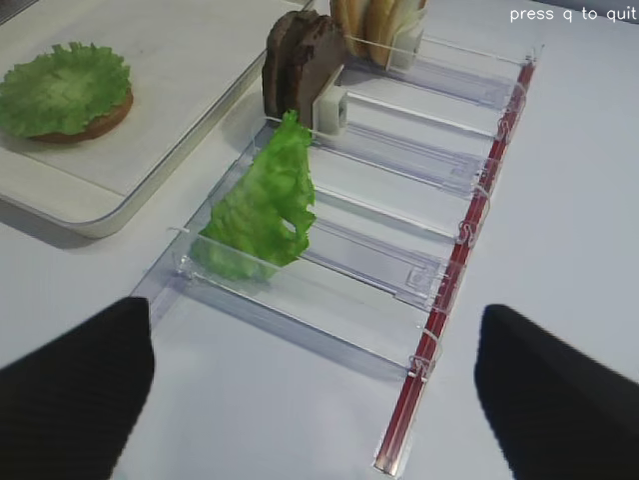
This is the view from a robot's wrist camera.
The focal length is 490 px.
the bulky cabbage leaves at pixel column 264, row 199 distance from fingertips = 17.8cm
